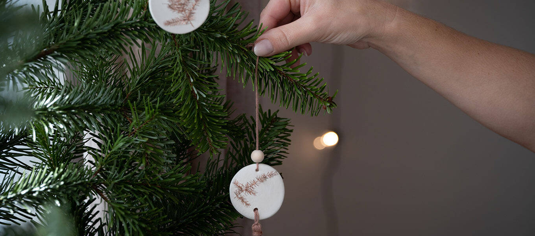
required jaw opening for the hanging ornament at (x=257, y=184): 5.4 centimeters
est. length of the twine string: 10.9 centimeters
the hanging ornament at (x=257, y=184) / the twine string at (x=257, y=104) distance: 8.5 centimeters
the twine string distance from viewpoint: 40.5 centimeters
